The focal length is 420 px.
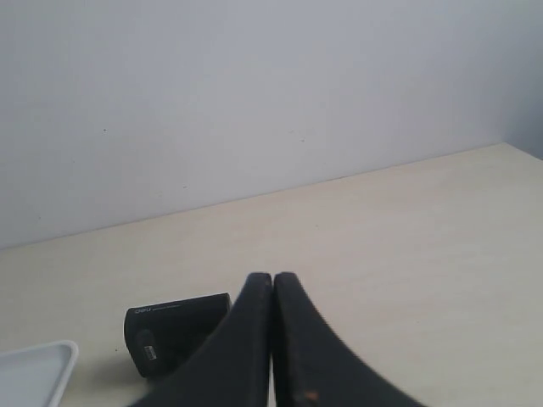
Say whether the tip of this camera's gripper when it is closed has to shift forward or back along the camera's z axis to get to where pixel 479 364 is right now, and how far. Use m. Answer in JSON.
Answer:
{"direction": "forward", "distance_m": 0.222}

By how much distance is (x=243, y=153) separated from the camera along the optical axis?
0.674 metres

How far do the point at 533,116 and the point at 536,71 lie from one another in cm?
7.5

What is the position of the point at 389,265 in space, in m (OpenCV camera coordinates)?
(0.135, 0.090, 0.476)

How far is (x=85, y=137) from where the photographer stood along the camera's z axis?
63.6cm

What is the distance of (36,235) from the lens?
0.700 m

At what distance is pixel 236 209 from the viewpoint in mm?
676

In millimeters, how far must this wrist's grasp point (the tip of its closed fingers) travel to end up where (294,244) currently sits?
433

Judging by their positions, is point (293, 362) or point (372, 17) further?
point (372, 17)

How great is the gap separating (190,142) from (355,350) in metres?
0.407

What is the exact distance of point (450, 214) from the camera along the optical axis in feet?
1.790

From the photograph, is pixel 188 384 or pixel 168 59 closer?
pixel 188 384

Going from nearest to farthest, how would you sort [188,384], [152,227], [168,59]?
[188,384] < [168,59] < [152,227]

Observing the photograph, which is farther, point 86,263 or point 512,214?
point 86,263

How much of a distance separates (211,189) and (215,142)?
0.277 feet

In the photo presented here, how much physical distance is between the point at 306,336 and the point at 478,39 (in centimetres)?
67.3

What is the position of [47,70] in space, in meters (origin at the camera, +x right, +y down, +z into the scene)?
(-0.311, -0.162, 0.589)

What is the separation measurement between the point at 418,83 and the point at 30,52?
0.563m

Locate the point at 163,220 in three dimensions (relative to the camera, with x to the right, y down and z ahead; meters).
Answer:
(-0.177, 0.055, 0.691)

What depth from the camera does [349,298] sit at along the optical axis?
438mm

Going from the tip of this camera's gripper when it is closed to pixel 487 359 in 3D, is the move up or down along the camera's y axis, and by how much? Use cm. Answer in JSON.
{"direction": "down", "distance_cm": 10.9}

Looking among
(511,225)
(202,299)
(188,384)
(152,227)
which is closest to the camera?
(188,384)

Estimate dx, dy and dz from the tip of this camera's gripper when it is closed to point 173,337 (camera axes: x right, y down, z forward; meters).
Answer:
(-0.084, 0.099, 0.247)

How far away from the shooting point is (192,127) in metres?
0.646

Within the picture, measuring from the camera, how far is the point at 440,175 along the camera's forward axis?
65.3 cm

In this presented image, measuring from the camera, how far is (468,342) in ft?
1.194

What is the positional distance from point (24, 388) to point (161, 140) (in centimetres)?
36.8
